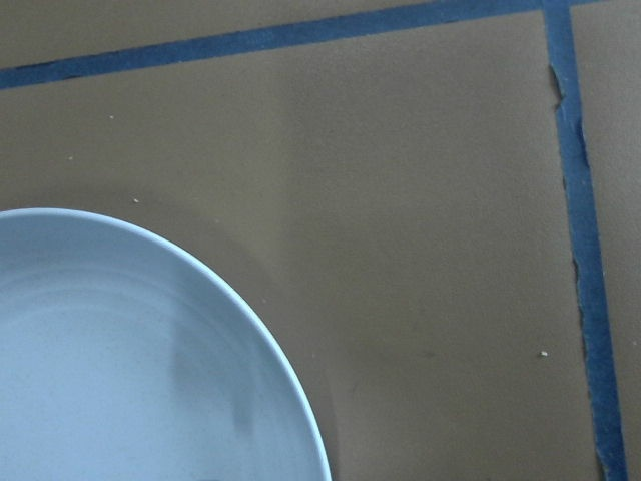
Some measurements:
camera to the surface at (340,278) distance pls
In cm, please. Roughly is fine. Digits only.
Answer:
19
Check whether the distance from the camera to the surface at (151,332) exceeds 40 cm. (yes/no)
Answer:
No.
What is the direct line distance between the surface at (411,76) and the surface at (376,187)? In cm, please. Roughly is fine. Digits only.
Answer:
5
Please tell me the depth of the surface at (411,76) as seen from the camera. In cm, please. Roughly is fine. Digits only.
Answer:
19
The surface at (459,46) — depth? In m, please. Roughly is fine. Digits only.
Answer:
0.19
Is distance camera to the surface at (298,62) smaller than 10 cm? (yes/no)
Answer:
No.
